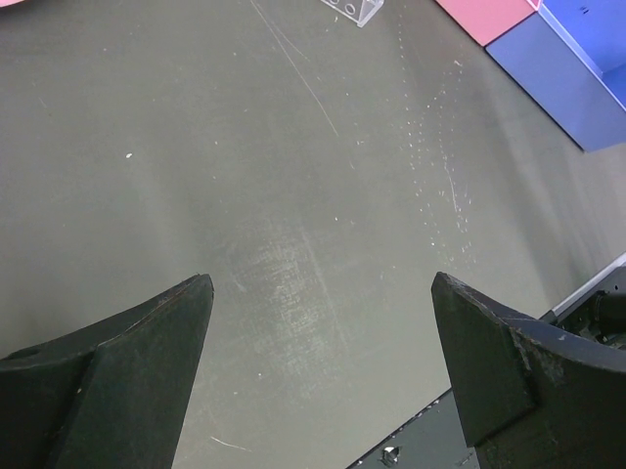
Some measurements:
In three-dimensional space, how far apart are the surface at 103,375 and the surface at 4,214?
A) 0.378 m B) 0.215 m C) 0.123 m D) 0.070 m
-> B
Estimate, in the real 3D scene, the distance from the surface at 259,438 to the surface at 419,453.
A) 0.245 m B) 0.396 m C) 0.643 m D) 0.151 m
-> D
How far back from the lens is the surface at 259,438?
A) 0.151 m B) 0.278 m C) 0.939 m D) 0.511 m
-> B
Could you check which is nearer to the camera, the surface at 178,447 or the surface at 250,191?
A) the surface at 250,191 B) the surface at 178,447
-> B
Please tell me the depth of the surface at 419,453 as seen from the camera.
A) 1.340 m B) 2.678 m C) 0.335 m D) 0.670 m
-> C
Straight-line distance, the surface at 223,32 to the surface at 250,191?
A) 0.135 m B) 0.481 m C) 0.908 m D) 0.255 m
-> A
